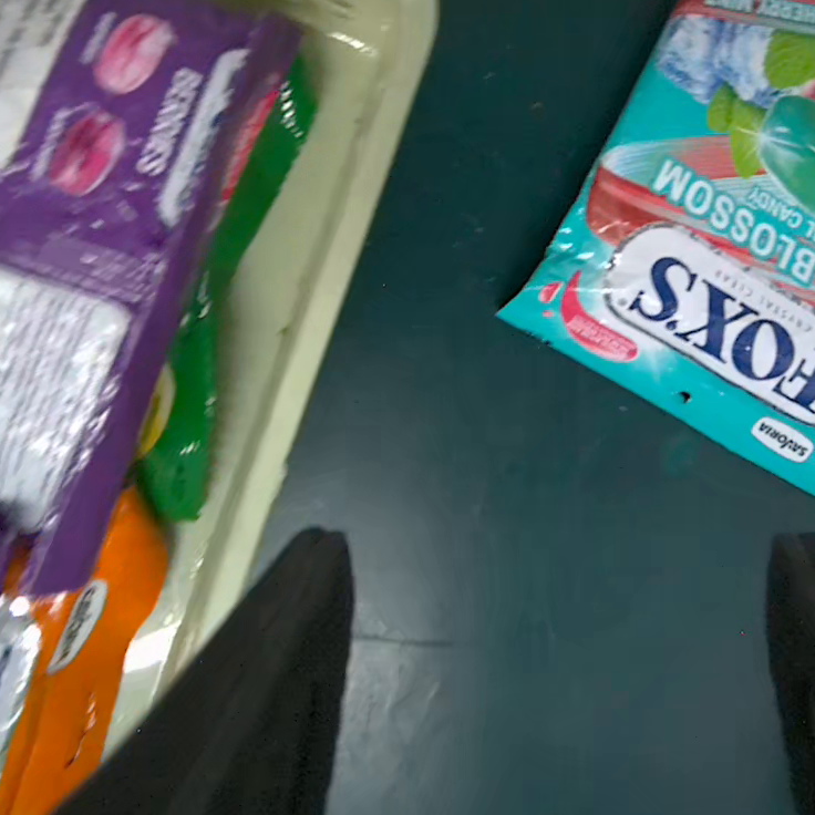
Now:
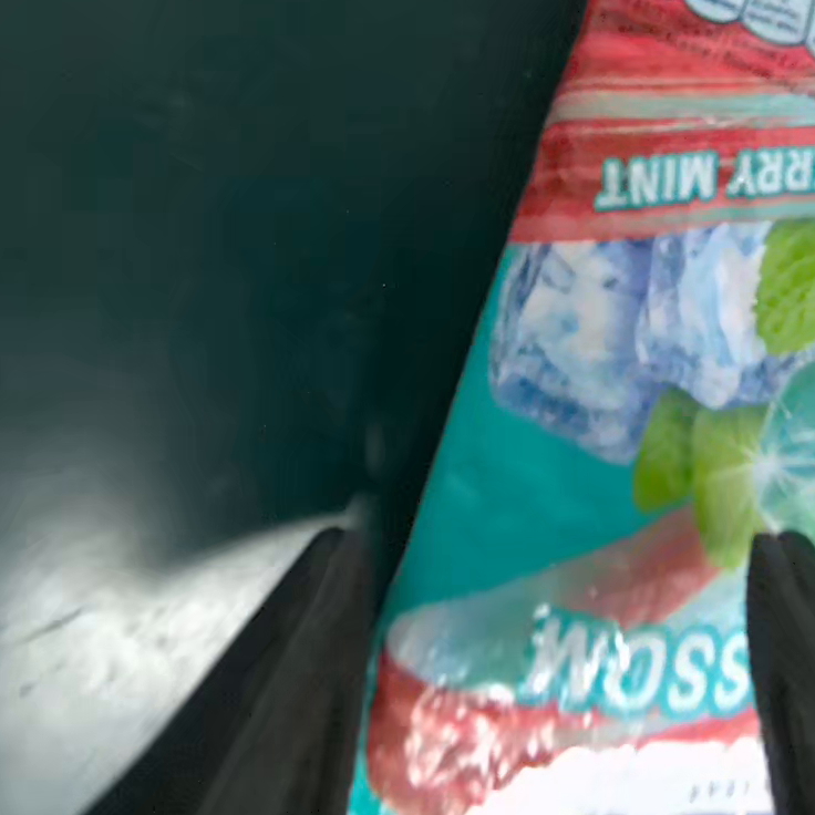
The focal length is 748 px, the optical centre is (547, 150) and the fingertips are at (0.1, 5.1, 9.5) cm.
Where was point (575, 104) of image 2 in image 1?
out of view
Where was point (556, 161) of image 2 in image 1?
out of view
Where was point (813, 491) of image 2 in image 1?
[784, 155]
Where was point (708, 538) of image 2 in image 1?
[735, 157]
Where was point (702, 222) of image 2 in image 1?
[746, 21]
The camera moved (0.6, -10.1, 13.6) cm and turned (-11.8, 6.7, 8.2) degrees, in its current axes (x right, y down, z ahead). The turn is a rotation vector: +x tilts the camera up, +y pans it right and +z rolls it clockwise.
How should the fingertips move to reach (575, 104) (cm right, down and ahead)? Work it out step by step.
Match in image 1: out of view, so can't triangulate
Depth ≈ 8.8 cm
Right of the camera = (x - centre x) · depth / focal length = (575 - 547) · 8.8 / 748 = 0.3 cm
Down from the camera = (y - centre y) · depth / focal length = (104 - 150) · 8.8 / 748 = -0.5 cm
Offset = (right, down, depth) - fingertips = (0.3, -0.5, 8.8) - (0.1, 5.1, 9.5) = (0.2, -5.6, -0.7) cm
Between the fingers? no
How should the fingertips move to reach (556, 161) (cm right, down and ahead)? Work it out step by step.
Match in image 1: out of view, so can't triangulate
Depth ≈ 8.7 cm
Right of the camera = (x - centre x) · depth / focal length = (556 - 547) · 8.7 / 748 = 0.1 cm
Down from the camera = (y - centre y) · depth / focal length = (161 - 150) · 8.7 / 748 = 0.1 cm
Offset = (right, down, depth) - fingertips = (0.1, 0.1, 8.7) - (0.1, 5.1, 9.5) = (0.0, -5.0, -0.8) cm
Between the fingers? no
